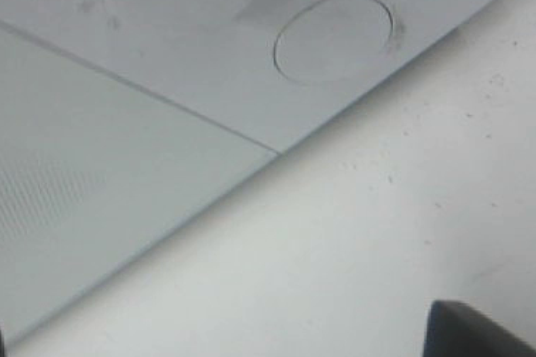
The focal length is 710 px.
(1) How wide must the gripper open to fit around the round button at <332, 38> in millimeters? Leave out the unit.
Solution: 36
